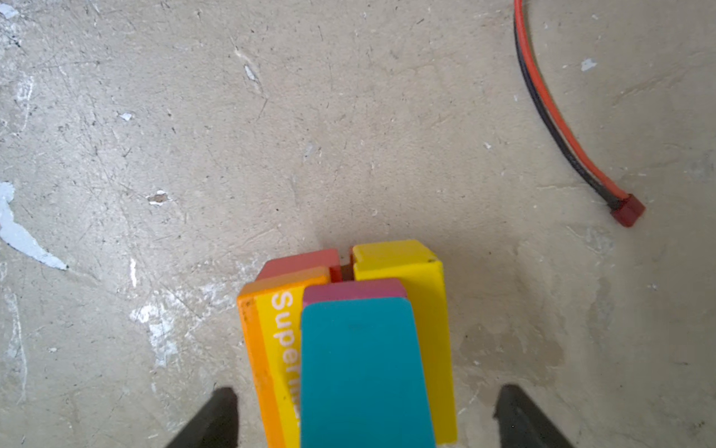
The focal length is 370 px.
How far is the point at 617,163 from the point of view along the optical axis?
198 millimetres

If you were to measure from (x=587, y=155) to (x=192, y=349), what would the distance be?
223mm

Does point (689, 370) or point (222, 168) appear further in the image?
point (689, 370)

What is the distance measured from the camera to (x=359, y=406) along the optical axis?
3.62 inches

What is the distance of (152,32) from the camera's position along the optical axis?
0.17 meters

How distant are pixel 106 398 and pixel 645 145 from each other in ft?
0.99

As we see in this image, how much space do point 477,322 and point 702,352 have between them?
0.449 feet

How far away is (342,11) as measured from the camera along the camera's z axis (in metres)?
0.18

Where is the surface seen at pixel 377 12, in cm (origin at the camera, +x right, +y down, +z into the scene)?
(0.9, -9.7, 17.7)

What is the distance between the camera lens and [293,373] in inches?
4.71

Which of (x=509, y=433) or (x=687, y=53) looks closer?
(x=509, y=433)

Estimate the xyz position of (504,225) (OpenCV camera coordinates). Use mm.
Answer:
(77, 0, 197)

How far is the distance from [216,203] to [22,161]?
0.09 m

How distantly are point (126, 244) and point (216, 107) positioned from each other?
0.07 m

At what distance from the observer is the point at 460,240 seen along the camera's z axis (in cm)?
19.6

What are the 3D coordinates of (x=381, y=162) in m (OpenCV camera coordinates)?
(0.012, -0.029, 0.187)

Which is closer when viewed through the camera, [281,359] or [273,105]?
[281,359]

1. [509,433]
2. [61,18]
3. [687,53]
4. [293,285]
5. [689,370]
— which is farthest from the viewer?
[689,370]

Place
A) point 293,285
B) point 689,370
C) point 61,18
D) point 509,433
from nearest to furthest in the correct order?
point 509,433 → point 293,285 → point 61,18 → point 689,370

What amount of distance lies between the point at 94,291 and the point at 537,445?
194 mm

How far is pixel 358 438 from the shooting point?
0.292ft

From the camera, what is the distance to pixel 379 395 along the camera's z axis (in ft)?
0.30

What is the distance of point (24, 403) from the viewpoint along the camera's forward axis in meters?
0.19
